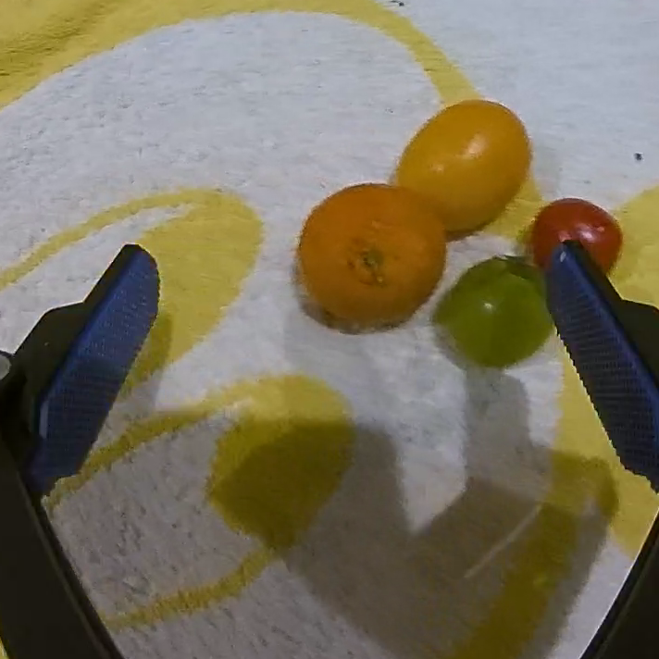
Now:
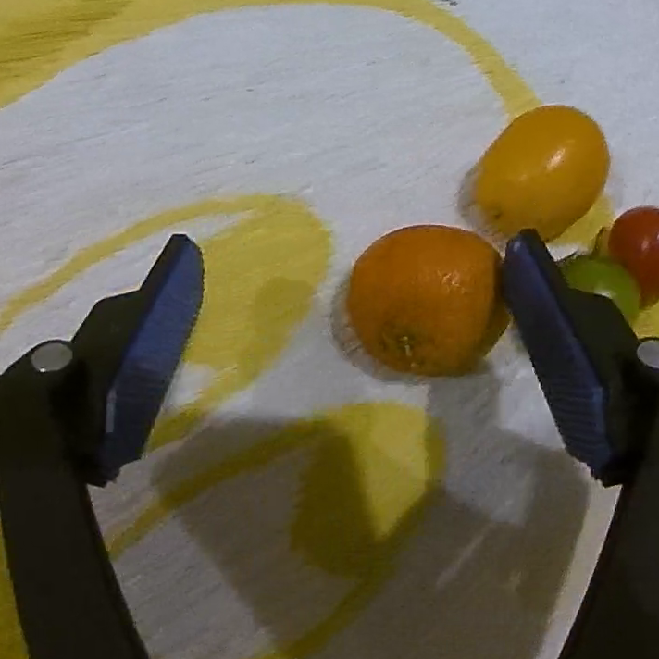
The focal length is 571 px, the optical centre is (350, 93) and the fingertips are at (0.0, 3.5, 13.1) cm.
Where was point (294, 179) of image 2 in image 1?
[237, 172]
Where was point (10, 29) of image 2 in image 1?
out of view
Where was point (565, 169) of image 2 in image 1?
[480, 160]
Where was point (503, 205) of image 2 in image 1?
[425, 194]
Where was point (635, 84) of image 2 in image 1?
[588, 74]
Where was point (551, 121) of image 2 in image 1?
[470, 114]
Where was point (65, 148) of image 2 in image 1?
[40, 150]
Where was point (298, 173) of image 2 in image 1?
[242, 166]
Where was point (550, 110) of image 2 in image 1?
[471, 103]
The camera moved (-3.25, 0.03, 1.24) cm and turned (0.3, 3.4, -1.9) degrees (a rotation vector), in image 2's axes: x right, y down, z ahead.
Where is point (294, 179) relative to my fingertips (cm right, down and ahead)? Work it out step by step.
Match in image 1: (237, 172)
Lens distortion: small
With the camera's turn undone = (237, 172) rotated by (-0.3, -3.4, 1.9) degrees = (199, 172)
Disparity in x = 199 - 294 = -95 px
Pixels from centre = 199 - 350 = -151 px
Depth = (focal length · move right - pixels from centre · move ahead) / disparity = (571 · (-3.25) - (-151) · 1.24) / (-95) = (-1855.75 - (-187.24)) / (-95) = -1668.51 / (-95) = 17.6 cm
Right of the camera = (x - centre x) · depth / focal length = (294 - 350) · 17.6 / 571 = -1.7 cm
Down from the camera = (y - centre y) · depth / focal length = (179 - 93) · 17.6 / 571 = 2.7 cm
From the fingertips = (right, down, depth) - fingertips = (-1.7, 2.7, 17.6) - (0.0, 3.5, 13.1) = (-1.7, -0.8, 4.5) cm
Between the fingers? no
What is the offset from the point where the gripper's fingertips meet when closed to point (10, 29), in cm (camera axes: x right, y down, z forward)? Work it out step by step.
Match in image 1: out of view, so can't triangulate
Estimated depth ≈ 18.4 cm
Right of the camera ≈ -12.7 cm
Down from the camera ≈ -2.4 cm
From the fingertips = (right, down, depth) - fingertips = (-12.7, -2.4, 18.4) - (0.0, 3.5, 13.1) = (-12.7, -5.9, 5.3) cm
Between the fingers? no
